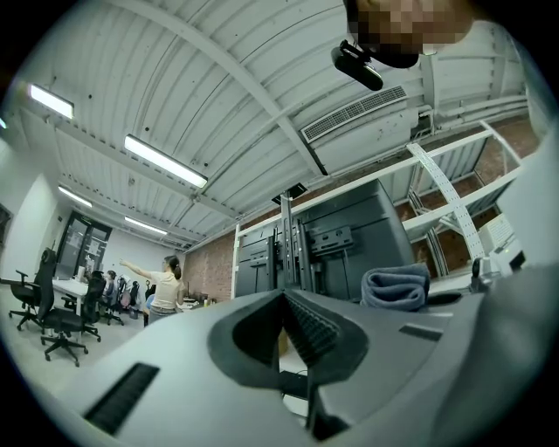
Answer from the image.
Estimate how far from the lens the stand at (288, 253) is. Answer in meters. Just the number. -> 0.67
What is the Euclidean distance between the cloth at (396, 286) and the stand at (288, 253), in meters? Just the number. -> 0.59
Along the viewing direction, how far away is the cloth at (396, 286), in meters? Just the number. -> 0.10
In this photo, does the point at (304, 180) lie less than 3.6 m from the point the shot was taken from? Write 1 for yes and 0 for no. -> 1
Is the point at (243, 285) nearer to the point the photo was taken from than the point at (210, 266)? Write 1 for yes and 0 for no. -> 1
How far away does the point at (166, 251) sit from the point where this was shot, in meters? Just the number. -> 3.93
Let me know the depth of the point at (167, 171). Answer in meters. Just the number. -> 1.73
